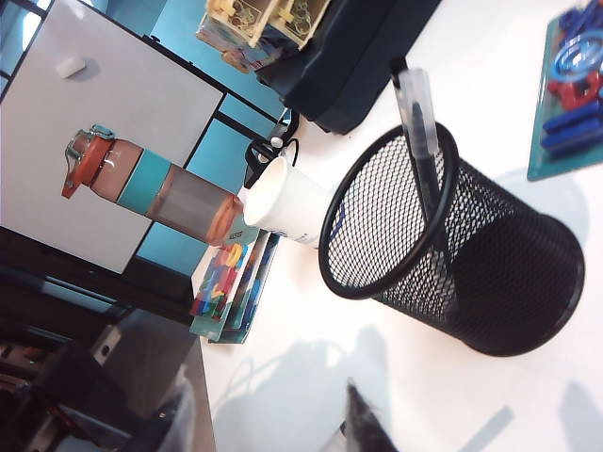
**Question:** depth from camera for point <181, 31>
**Answer:** ~2.60 m

**Question:** Quick one: depth of point <41, 158>?
**Answer:** ~2.16 m

**Question:** How far does point <52, 126> lie from the point of view of this shot?
**Answer:** ~2.15 m

**Question:** Which one is more distant from the lens: point <491, 422> or point <63, 227>?
**Answer:** point <63, 227>

**Question:** Point <352, 201> or point <154, 38>: which one is farther away from the camera?
**Answer:** point <154, 38>

**Question:** Distance, point <491, 422> to point <154, 38>?
**Answer:** ~2.50 m

